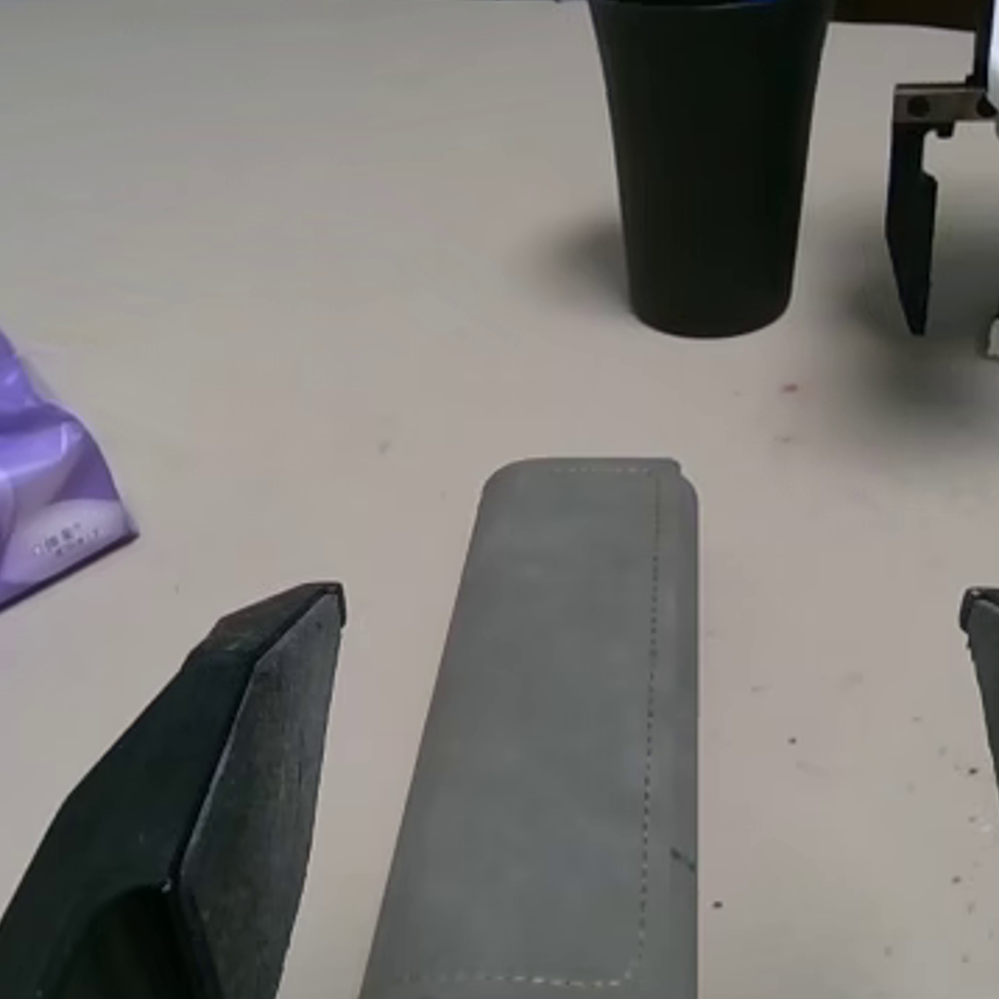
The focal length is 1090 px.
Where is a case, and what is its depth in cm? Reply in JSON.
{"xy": [553, 718], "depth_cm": 22.4}
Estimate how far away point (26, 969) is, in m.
0.067
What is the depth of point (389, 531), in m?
0.316
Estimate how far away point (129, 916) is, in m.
0.073
